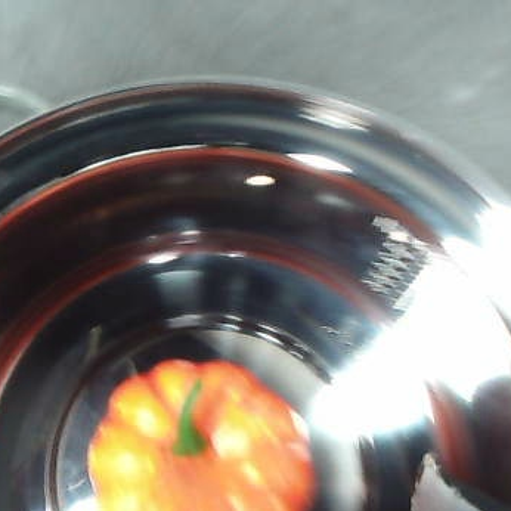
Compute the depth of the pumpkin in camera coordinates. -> 21.4 centimeters from the camera.
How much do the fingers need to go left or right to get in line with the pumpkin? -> Around 0.5 centimeters to the right.
